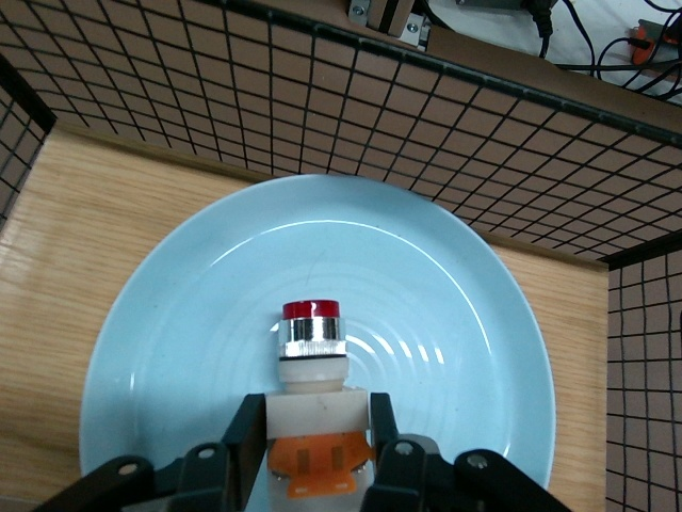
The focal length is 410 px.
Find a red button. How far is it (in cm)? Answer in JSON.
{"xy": [304, 308], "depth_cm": 16.1}
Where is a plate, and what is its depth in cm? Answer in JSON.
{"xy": [443, 333], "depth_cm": 18.8}
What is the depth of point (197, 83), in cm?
38.1
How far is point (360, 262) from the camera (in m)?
0.190
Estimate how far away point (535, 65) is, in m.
0.457
